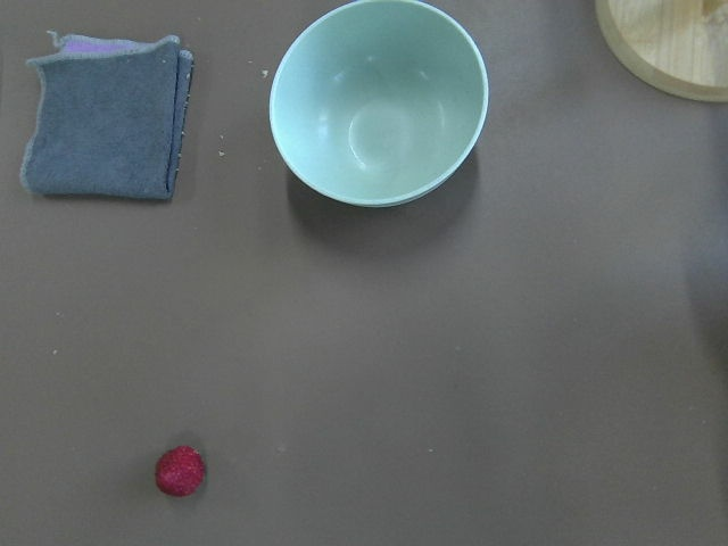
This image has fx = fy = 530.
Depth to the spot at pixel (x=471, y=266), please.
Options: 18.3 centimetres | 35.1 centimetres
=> 35.1 centimetres
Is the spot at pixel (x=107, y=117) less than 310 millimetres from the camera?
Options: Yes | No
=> No
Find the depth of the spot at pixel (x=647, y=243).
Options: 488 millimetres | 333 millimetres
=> 333 millimetres
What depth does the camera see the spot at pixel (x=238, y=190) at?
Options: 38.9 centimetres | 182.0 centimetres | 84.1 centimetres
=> 38.9 centimetres
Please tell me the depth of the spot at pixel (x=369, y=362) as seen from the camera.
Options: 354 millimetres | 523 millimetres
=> 354 millimetres
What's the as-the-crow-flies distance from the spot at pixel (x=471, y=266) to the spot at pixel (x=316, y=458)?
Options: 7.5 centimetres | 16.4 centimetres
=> 16.4 centimetres
